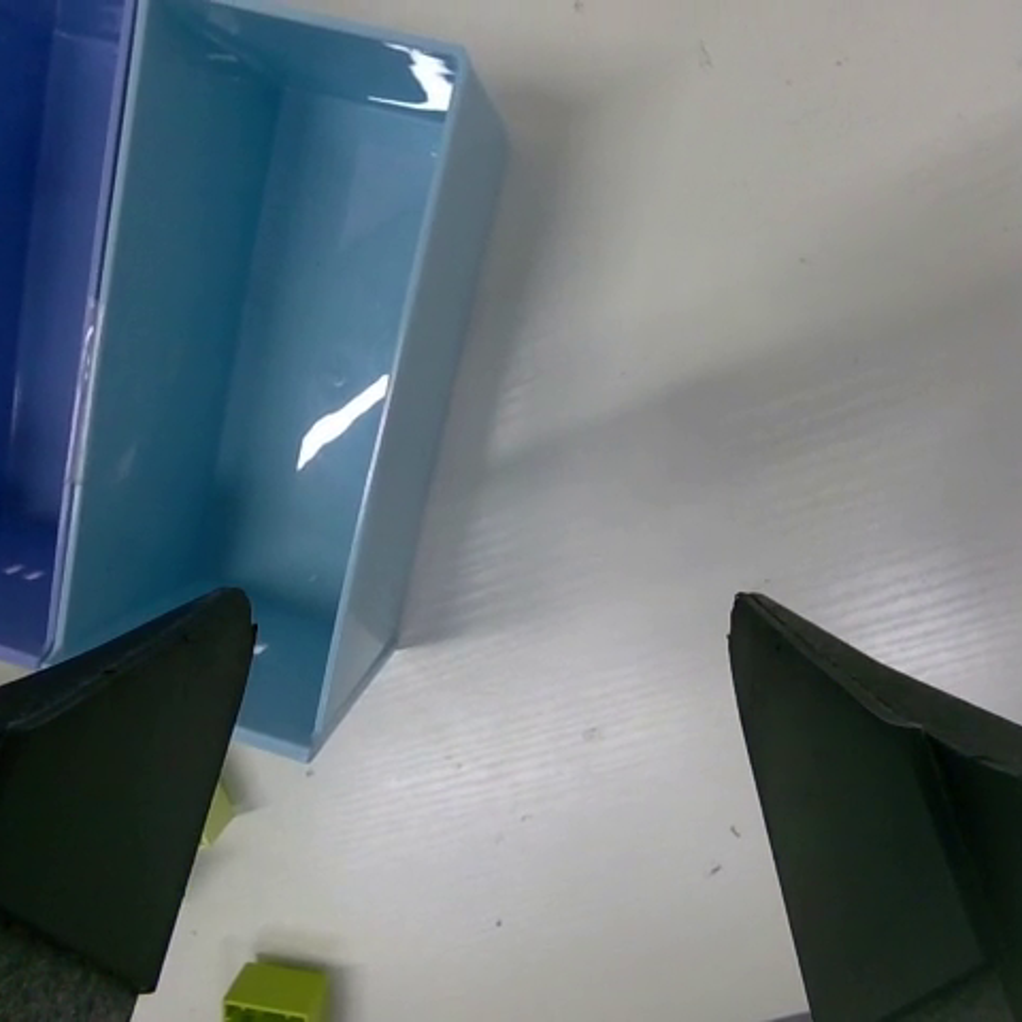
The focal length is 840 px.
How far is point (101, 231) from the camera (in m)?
0.188
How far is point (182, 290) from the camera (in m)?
0.221
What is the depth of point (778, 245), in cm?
23.7
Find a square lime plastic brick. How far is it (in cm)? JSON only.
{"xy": [271, 991], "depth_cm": 29.0}
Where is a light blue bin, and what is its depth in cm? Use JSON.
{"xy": [314, 160], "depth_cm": 24.8}
